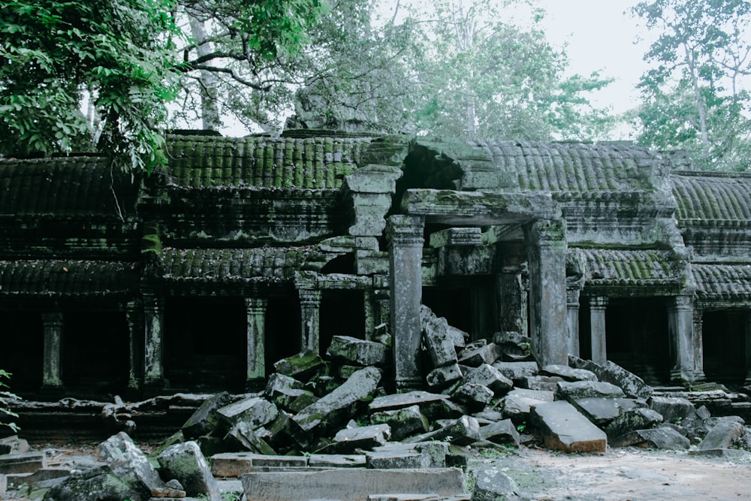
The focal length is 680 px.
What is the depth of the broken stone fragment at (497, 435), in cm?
681.6
